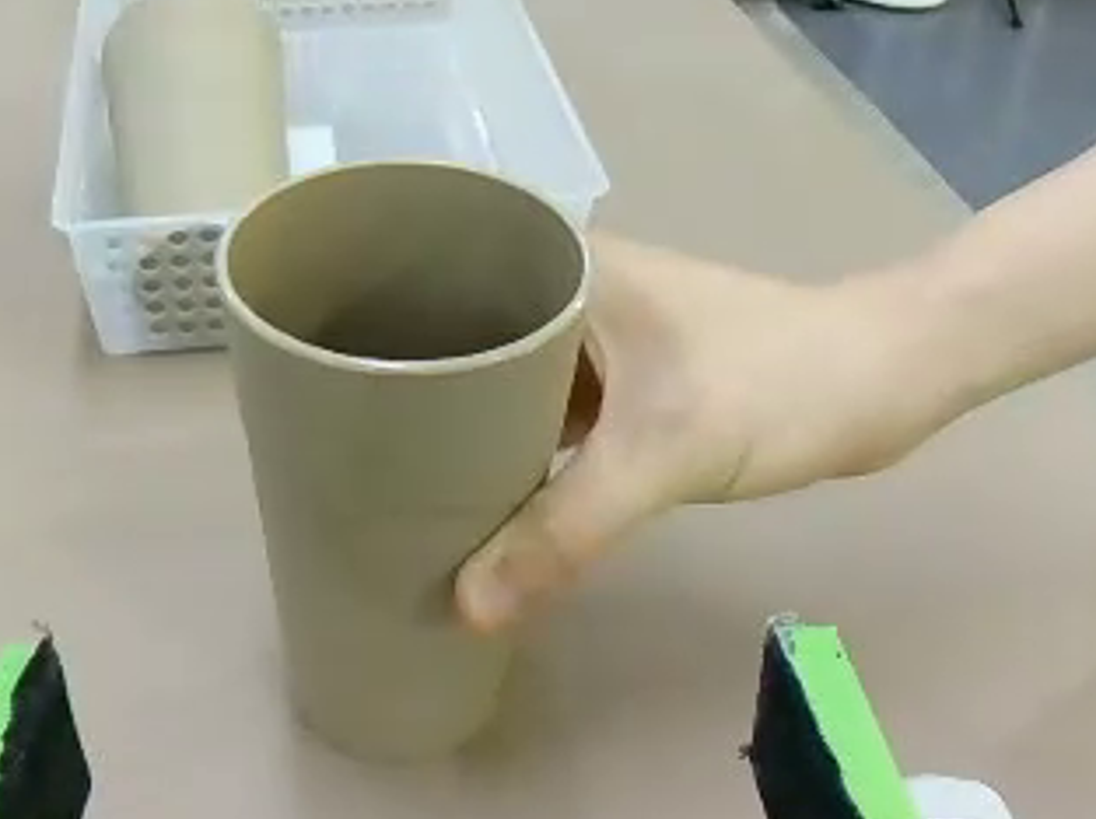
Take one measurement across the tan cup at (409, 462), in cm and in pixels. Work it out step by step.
Physical span ≈ 6.8 cm
Edges: (253, 462), (548, 462)
Span in the image = 548 - 253 = 295 px
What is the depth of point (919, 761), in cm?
35.4
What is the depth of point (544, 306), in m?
0.307
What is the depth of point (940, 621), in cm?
40.0
